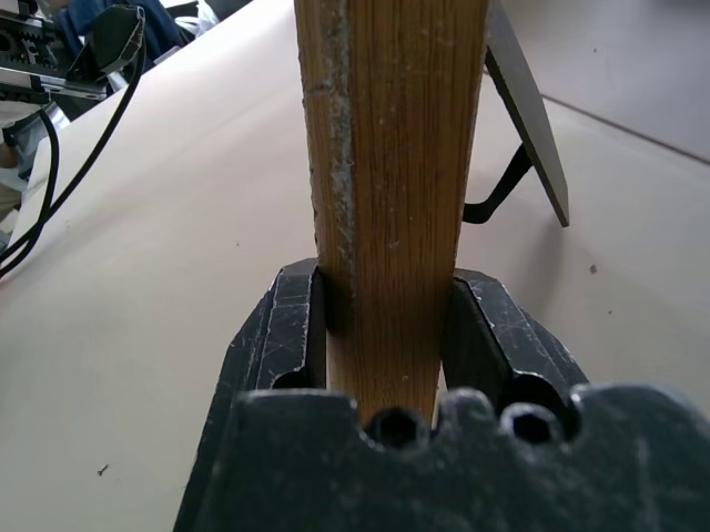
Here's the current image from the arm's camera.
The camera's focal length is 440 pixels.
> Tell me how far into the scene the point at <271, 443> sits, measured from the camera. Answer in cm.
About 5.8 cm.
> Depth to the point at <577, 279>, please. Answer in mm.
About 161 mm.
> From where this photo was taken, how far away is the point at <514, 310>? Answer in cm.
About 7.7 cm.
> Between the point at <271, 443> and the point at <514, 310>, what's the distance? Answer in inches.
About 1.8 in.
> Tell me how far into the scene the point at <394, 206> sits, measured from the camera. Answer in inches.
About 3.1 in.
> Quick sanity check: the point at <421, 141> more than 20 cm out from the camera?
No.
